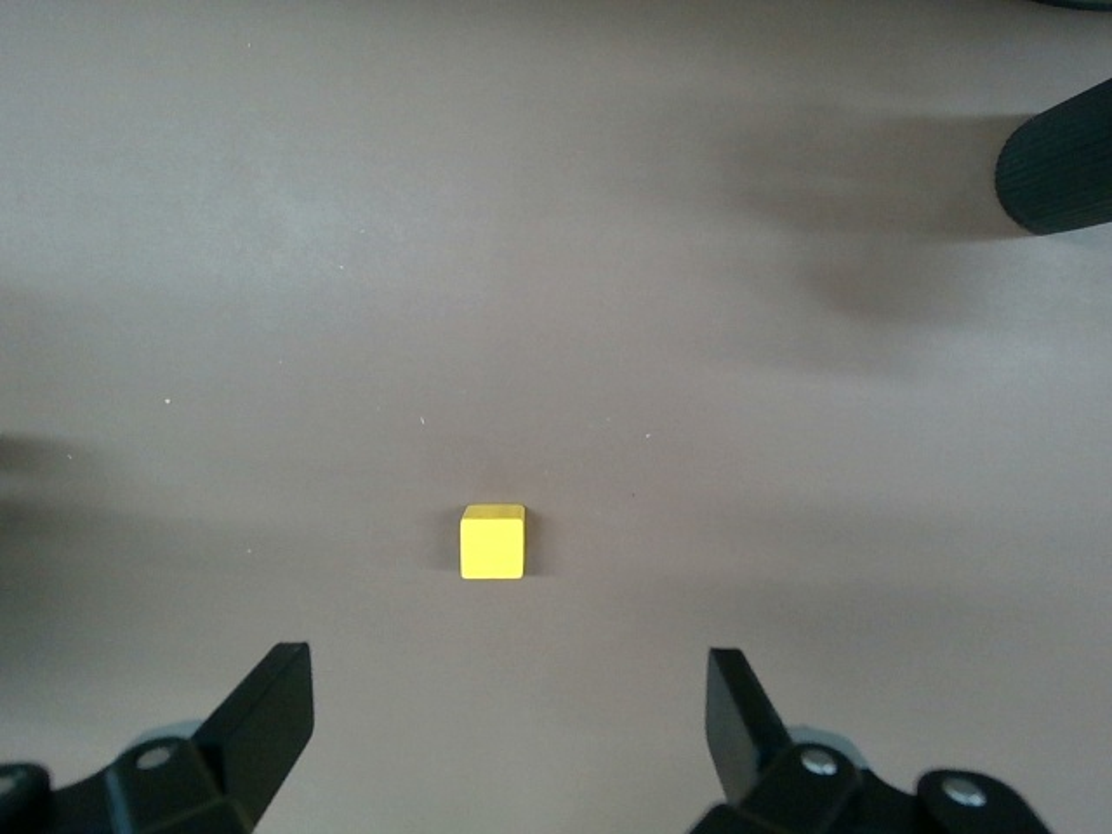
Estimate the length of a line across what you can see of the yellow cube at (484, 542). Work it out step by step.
True size ≈ 4.9 cm
Opposite edges: (461, 542), (523, 542)
Apparent size = 523 − 461 = 62 px
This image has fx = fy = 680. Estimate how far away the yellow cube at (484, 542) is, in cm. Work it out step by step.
Distance = focal length × true size ÷ apparent size = 680 × 4.9 ÷ 62 = 53.7 cm
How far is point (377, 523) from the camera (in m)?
0.582
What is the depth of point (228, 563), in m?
0.589
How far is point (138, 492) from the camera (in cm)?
58.2
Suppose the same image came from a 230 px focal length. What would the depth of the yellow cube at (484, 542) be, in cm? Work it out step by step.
Distance = focal length × true size ÷ apparent size = 230 × 4.9 ÷ 62 = 18.2 cm
